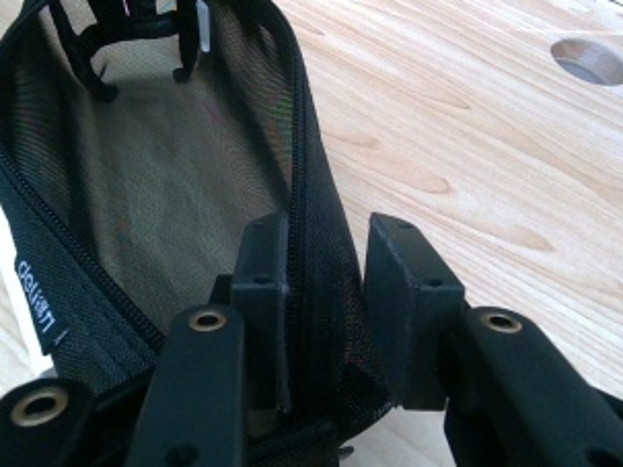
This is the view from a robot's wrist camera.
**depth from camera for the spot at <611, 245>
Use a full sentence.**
The spot at <611, 245> appears at a camera distance of 0.211 m.

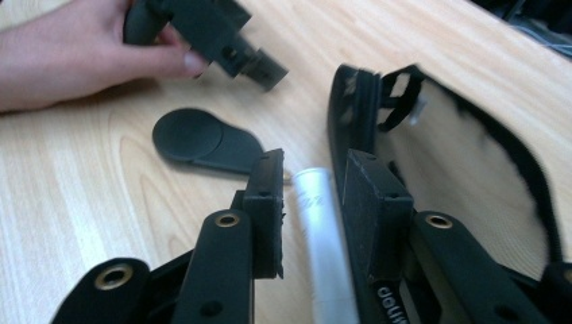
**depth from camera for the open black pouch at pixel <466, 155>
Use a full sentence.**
The open black pouch at pixel <466, 155> appears at a camera distance of 0.243 m.

